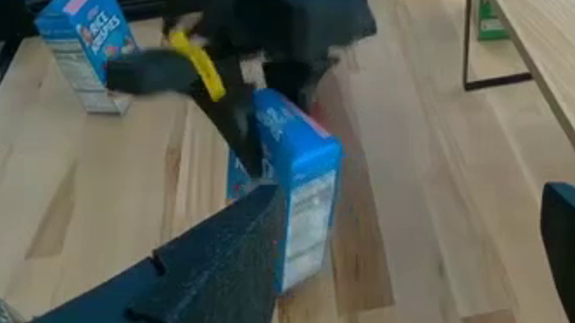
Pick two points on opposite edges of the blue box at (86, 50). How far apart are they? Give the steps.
True span ≈ 8.1 cm
Edges: (60, 64), (131, 29)
Apparent span = √((131 - 60)² + (64 - 29)²) = 79 px
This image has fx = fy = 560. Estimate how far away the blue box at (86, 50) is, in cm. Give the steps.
Depth = focal length · true span / apparent span = 560 · 8.1 / 79 = 57.4 cm
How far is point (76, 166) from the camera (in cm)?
54.7
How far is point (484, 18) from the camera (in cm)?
63.3
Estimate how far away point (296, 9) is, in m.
0.302
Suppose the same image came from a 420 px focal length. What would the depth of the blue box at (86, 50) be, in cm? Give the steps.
Depth = focal length · true span / apparent span = 420 · 8.1 / 79 = 43.1 cm
